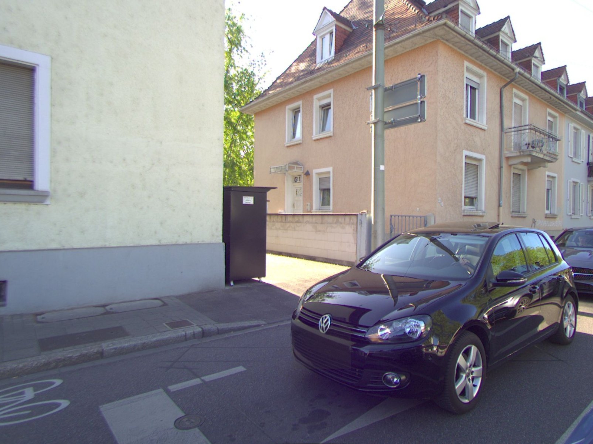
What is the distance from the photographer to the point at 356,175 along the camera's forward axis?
14.7m

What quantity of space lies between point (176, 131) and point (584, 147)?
24677mm

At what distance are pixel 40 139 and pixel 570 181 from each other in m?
24.1

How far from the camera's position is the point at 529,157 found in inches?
578

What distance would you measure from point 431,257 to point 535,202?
1518 cm

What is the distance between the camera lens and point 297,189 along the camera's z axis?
1845 cm

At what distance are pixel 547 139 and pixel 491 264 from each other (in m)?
14.5

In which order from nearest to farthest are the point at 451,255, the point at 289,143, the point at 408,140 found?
the point at 451,255 < the point at 408,140 < the point at 289,143

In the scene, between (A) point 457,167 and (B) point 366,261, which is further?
(A) point 457,167

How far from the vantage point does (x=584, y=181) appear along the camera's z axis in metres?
21.5

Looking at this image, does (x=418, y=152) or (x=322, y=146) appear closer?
(x=418, y=152)

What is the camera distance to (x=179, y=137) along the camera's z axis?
6.77m

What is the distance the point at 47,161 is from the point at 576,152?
26.0 metres

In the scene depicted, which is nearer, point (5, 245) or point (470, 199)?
point (5, 245)

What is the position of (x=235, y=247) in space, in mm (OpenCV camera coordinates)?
(-1212, 499, 7470)

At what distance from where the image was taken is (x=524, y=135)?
16.4m

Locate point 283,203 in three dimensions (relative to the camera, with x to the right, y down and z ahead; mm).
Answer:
(-619, -904, 18864)

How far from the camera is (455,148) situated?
1253 cm

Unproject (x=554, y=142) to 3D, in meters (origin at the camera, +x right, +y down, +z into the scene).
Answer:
(11.42, -3.38, 15.67)

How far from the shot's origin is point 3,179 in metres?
5.47

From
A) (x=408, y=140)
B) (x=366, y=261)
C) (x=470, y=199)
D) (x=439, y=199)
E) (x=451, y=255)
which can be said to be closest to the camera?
(x=366, y=261)

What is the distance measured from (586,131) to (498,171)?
12.4 meters

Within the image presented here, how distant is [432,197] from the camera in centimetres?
1203
